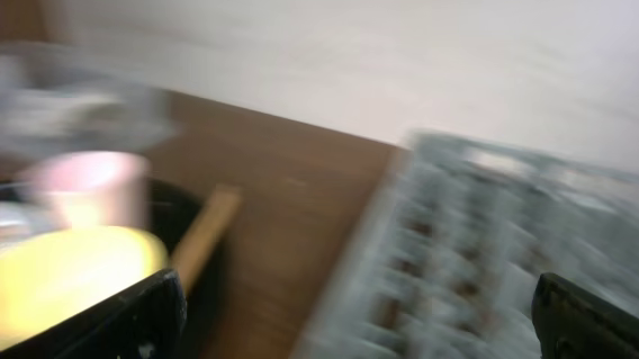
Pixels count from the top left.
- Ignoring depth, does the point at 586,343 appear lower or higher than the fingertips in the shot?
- Lower.
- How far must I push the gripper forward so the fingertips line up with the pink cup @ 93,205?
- 18.7 cm.
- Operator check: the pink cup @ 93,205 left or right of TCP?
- Left.
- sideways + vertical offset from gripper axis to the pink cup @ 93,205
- Left 22.3 cm and down 9.4 cm.
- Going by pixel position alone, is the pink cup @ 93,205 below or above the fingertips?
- Above.
